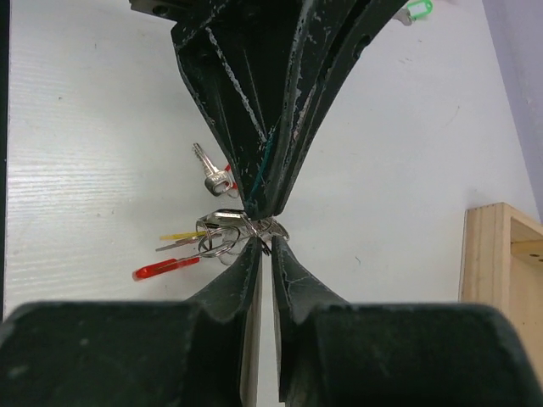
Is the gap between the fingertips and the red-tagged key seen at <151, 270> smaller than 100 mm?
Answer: No
